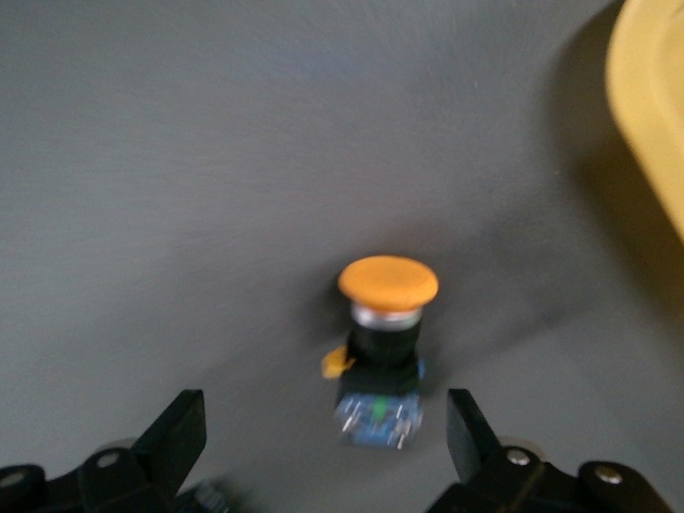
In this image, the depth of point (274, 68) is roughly 0.164 meters.
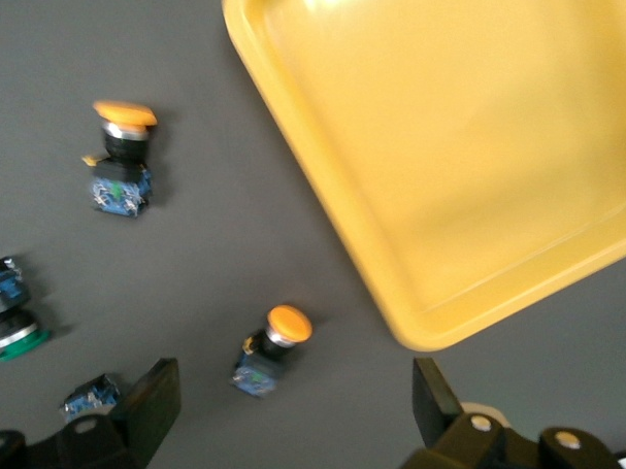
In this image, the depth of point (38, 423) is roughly 0.378 meters.
